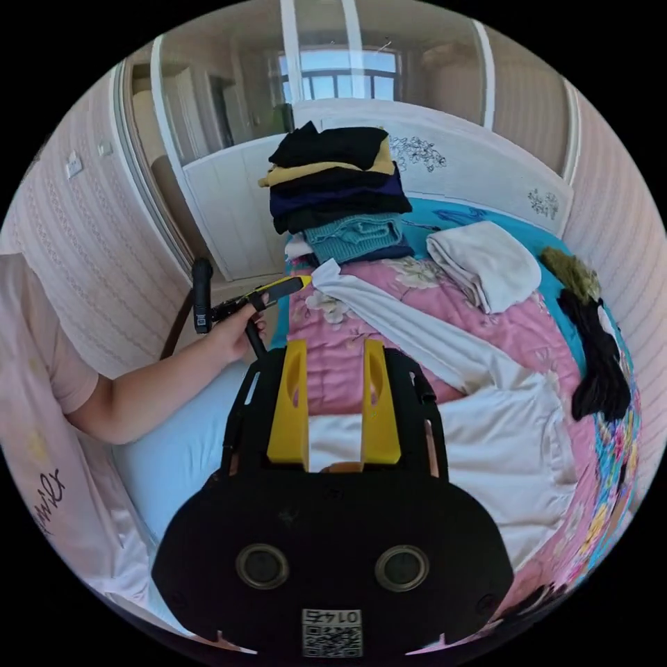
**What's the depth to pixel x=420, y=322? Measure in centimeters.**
41.4 centimeters

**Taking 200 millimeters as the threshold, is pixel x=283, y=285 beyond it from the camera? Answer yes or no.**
Yes

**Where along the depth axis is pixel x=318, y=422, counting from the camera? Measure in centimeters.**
32.0 centimeters

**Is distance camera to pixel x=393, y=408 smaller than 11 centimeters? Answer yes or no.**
Yes

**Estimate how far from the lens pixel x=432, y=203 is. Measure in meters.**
0.771 meters

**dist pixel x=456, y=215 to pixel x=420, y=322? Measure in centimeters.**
79.9 centimeters

